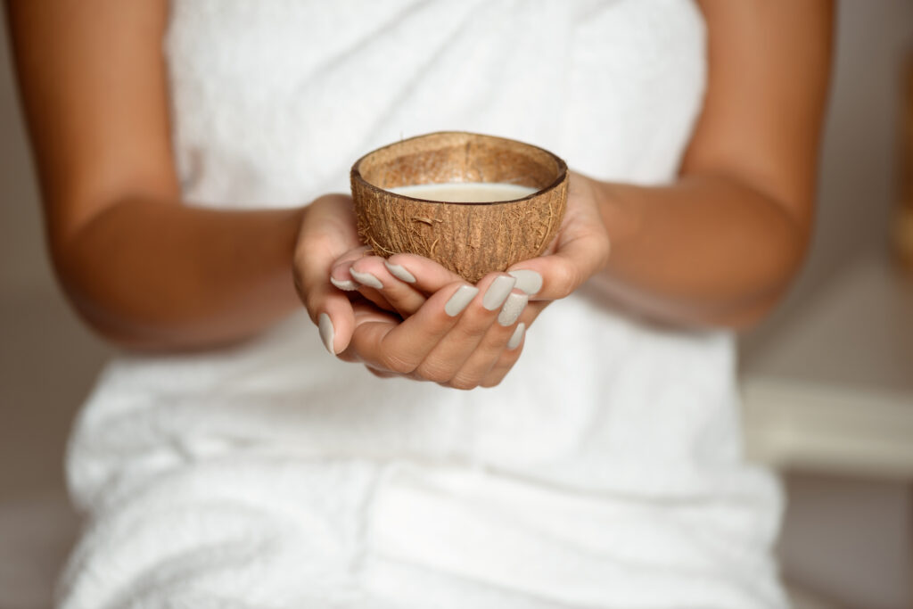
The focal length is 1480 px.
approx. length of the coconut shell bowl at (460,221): 112 mm.
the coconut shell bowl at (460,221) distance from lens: 756 mm.
